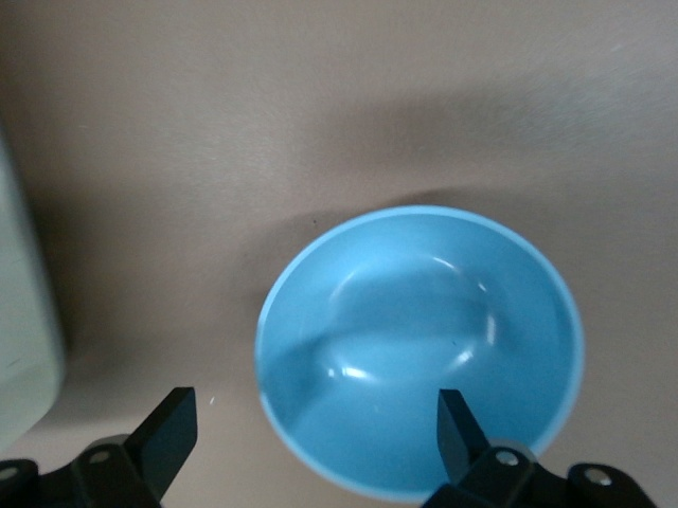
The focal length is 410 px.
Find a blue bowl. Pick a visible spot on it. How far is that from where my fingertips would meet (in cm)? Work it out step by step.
Where the fingertips would meet: at (316, 413), depth ≈ 16.4 cm
Blue bowl: at (410, 302), depth ≈ 20.2 cm
Forward = object depth - fingertip depth = 20.2 - 16.4 = 3.8 cm
Right of the fingertips ≈ 4.4 cm
Down from the fingertips ≈ -4.1 cm
Distance = √(forward² + right² + down²) = √(3.8² + 4.4² + (-4.1)²) = 7.1 cm
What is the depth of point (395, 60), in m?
0.182
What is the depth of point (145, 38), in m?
0.184
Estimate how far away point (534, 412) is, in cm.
17.7
